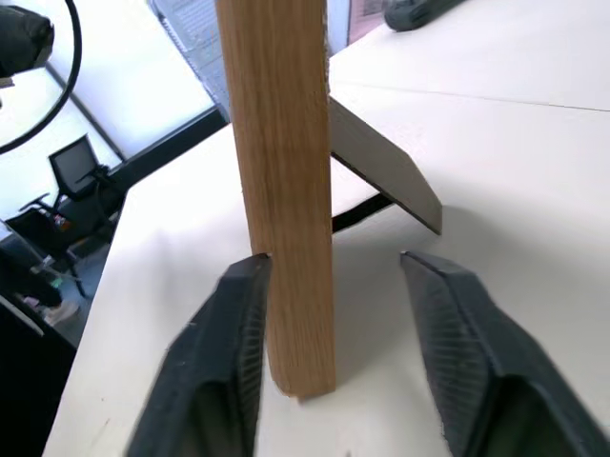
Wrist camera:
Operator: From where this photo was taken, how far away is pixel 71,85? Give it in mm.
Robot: approximately 302mm
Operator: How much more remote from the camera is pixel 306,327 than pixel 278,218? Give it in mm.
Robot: approximately 22mm
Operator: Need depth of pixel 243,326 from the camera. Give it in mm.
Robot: approximately 65mm
